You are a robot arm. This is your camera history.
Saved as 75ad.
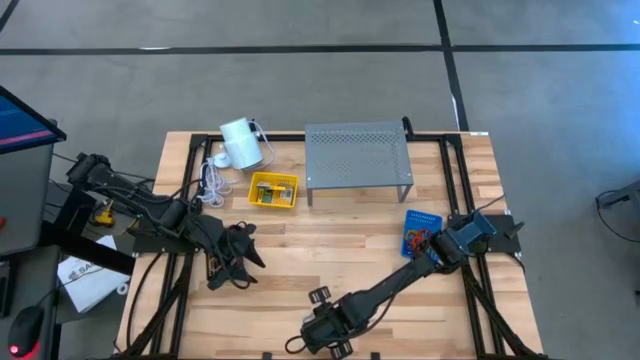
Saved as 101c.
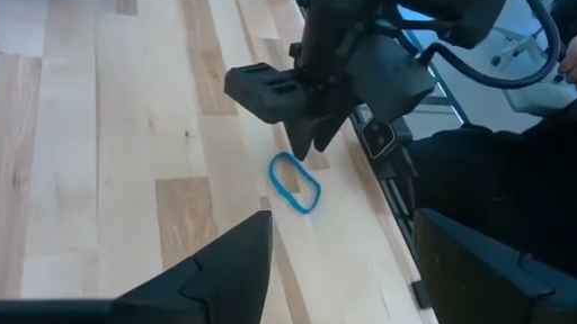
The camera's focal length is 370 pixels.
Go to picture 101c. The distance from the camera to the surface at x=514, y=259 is 2.8 inches.
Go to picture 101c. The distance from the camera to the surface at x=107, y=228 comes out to 11.4 inches.
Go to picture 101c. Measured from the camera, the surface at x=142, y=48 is 16.2 inches away.
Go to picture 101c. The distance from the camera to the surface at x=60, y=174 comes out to 11.9 inches.
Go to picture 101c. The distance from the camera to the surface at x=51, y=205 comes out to 11.3 inches.
